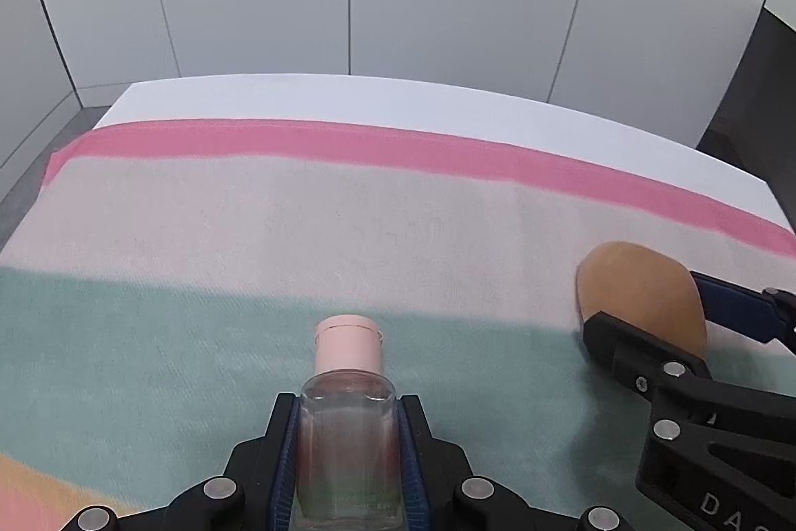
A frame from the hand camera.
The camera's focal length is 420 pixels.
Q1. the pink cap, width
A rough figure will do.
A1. 2 centimetres

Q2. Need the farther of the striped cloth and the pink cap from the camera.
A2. The striped cloth

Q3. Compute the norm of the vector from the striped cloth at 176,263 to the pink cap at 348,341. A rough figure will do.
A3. 9 centimetres

